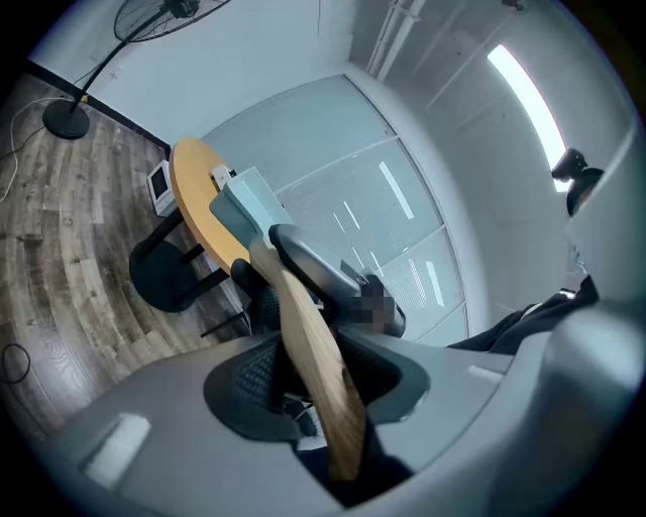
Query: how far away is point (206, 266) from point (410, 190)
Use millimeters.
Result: 2124 millimeters
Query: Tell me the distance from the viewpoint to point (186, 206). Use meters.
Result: 0.316 meters
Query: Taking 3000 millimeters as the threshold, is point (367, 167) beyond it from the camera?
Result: No
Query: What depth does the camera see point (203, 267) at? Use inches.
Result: 46.8 inches
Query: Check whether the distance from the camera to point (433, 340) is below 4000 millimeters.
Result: Yes
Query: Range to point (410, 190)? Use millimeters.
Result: 1344 millimeters
